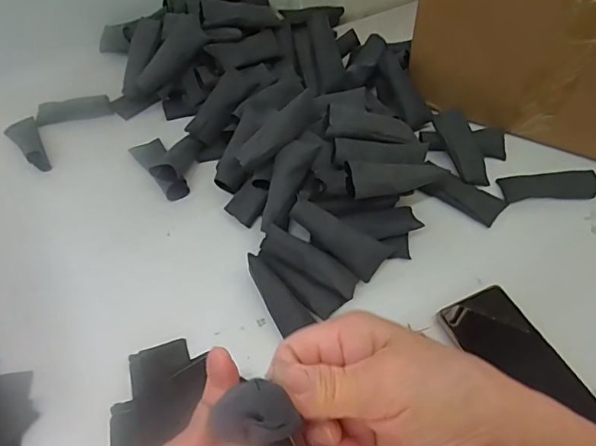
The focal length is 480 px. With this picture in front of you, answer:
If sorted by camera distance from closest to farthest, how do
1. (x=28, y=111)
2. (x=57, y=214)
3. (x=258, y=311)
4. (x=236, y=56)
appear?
1. (x=258, y=311)
2. (x=57, y=214)
3. (x=236, y=56)
4. (x=28, y=111)

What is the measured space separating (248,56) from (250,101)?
0.07 meters

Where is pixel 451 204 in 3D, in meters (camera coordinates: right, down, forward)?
(0.176, -0.021, 0.547)

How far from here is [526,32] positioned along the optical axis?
502mm

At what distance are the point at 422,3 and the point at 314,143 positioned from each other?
230 mm

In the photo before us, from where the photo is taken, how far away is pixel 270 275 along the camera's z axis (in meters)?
0.47

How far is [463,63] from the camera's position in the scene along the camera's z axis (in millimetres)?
575

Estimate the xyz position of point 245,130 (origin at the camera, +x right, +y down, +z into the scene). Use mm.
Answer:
(-61, -107, 557)

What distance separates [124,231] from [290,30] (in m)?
0.35

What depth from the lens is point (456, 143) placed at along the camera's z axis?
577 millimetres

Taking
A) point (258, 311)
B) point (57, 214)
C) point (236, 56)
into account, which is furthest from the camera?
point (236, 56)

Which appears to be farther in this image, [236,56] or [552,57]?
[236,56]

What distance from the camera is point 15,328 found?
0.47 meters

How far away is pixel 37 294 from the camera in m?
0.50

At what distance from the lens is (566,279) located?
0.49m

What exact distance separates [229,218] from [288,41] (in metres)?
0.28

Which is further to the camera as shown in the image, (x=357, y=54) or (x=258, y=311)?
(x=357, y=54)

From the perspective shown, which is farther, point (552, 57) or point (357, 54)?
point (357, 54)

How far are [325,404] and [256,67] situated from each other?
20.43 inches

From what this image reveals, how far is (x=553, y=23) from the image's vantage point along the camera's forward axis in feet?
1.59

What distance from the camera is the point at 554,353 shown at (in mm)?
432

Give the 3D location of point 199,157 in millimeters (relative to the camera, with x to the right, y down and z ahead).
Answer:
(-128, -85, 625)

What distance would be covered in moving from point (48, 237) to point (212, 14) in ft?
1.11
